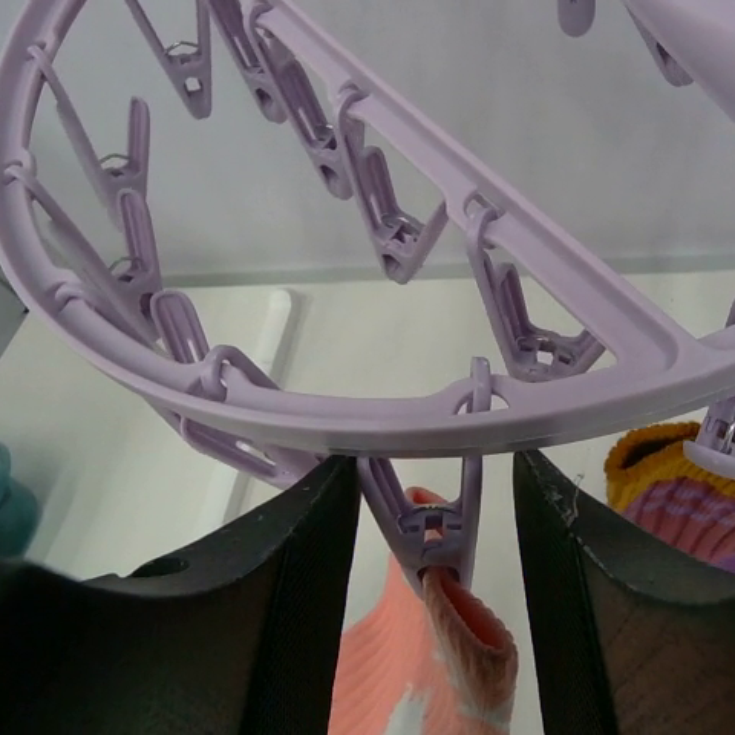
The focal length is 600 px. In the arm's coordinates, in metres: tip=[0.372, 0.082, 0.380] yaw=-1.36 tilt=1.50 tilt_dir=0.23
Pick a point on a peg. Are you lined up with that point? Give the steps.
Peg: at (438, 536)
Spot straight below the gripper: (558, 684)
Offset right in the image ≈ -0.002 m
Offset up in the image ≈ -0.017 m (as if seen from straight overhead; perspective puts the point's pixel above the landing spot)
Image right, in the arm's axes = (cos(yaw), sin(yaw)) = (cos(-1.36), sin(-1.36)) = (0.209, -0.978)
Image up, in the arm's axes = (-sin(yaw), cos(yaw)) = (0.978, 0.209)
Move = offset right × image right + offset up × image up = -0.002 × (0.209, -0.978) + (-0.017) × (0.978, 0.209) = (-0.017, -0.002) m
Goal = tip + move = (0.372, 0.082) + (-0.017, -0.002) = (0.355, 0.080) m
Distance to move = √((-0.017)² + (-0.002)²) = 0.017 m
Lined up (within 0.02 m)? 0.017 < 0.02, so yes
